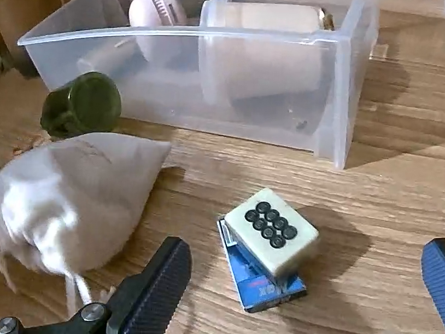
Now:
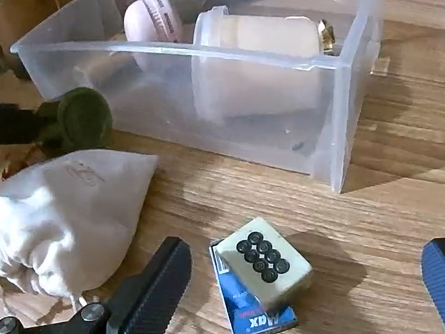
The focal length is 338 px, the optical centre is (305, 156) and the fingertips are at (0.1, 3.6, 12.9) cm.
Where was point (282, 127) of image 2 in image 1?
[285, 106]
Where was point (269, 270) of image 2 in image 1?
[277, 236]
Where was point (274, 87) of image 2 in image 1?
[278, 65]
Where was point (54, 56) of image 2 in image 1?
[61, 46]
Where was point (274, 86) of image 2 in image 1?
[277, 65]
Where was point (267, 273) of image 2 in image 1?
[275, 239]
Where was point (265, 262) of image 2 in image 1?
[273, 229]
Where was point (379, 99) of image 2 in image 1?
[378, 82]
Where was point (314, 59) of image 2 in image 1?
[316, 34]
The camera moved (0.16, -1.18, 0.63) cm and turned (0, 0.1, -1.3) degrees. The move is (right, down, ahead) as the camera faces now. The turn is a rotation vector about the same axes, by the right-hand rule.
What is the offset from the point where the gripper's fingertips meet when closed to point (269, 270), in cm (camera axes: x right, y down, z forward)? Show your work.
Same point in image 1: (277, 236)
Lens distortion: too large to triangulate
Depth: about 12.2 cm
Right of the camera: about -1.4 cm
Down from the camera: about 4.3 cm
Offset = (right, down, depth) - fingertips = (-1.4, 4.3, 12.2) - (0.1, 3.6, 12.9) = (-1.5, 0.7, -0.7) cm
Would closing now pinch that exact spot? yes
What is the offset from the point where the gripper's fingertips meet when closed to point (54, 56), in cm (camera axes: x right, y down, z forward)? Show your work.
Same point in image 1: (61, 46)
Lens distortion: too large to triangulate
Depth: about 16.4 cm
Right of the camera: about -15.9 cm
Down from the camera: about -6.4 cm
Offset = (right, down, depth) - fingertips = (-15.9, -6.4, 16.4) - (0.1, 3.6, 12.9) = (-16.0, -10.0, 3.5) cm
Would closing now pinch that exact spot? no
